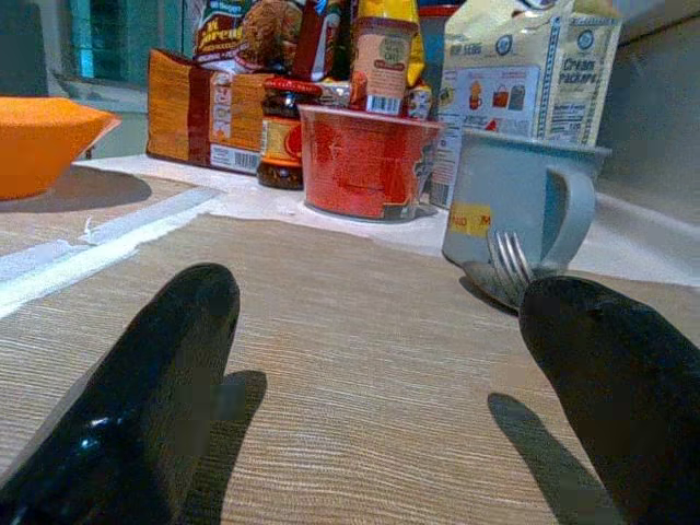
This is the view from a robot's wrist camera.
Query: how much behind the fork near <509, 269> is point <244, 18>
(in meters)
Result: Approx. 0.242 m
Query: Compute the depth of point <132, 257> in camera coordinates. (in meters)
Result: Approx. 0.210 m
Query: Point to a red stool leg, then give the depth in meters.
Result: I can't tell, because I don't see any red stool leg.
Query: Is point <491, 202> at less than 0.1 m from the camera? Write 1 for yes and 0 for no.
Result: 0
